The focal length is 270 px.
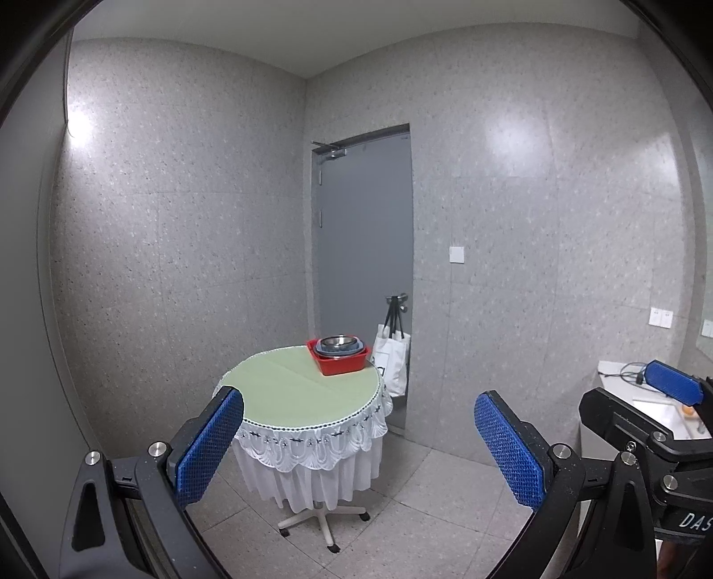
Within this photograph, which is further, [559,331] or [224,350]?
[224,350]

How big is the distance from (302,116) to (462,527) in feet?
10.099

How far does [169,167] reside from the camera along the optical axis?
127.3 cm

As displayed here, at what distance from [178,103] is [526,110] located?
212.4 cm

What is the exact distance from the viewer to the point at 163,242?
4.478 ft

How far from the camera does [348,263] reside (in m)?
2.149

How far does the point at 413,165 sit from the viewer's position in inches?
61.10

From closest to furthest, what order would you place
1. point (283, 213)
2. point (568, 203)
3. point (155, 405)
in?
point (568, 203) < point (155, 405) < point (283, 213)

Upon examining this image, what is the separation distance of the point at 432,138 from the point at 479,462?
2082mm

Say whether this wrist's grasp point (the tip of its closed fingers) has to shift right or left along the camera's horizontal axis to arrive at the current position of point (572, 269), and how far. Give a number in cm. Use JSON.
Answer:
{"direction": "right", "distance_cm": 107.0}

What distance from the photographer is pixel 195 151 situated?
1.377m

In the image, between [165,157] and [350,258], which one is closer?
[165,157]

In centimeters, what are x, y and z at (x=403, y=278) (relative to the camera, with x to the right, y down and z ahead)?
(31.5, -19.4, 181.8)

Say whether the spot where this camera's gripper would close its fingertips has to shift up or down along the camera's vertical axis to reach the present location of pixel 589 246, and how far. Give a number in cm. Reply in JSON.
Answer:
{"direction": "up", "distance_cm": 33.1}

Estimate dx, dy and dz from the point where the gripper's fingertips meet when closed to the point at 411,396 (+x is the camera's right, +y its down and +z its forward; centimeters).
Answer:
(39.3, 59.4, 174.2)

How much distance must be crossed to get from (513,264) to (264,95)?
2153mm

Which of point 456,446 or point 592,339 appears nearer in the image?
point 592,339

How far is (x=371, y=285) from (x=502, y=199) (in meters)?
1.112

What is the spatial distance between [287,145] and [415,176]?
3.559 feet

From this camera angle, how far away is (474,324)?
1.486m

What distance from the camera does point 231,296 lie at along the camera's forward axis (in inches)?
69.74

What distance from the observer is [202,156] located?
4.658ft

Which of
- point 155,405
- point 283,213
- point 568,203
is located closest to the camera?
point 568,203

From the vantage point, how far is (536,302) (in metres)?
1.216

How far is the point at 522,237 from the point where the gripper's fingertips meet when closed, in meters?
1.433

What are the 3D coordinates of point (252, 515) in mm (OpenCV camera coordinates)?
(-548, 1097, 1078)

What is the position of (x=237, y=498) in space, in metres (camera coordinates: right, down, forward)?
(-0.676, 1.079, 1.185)
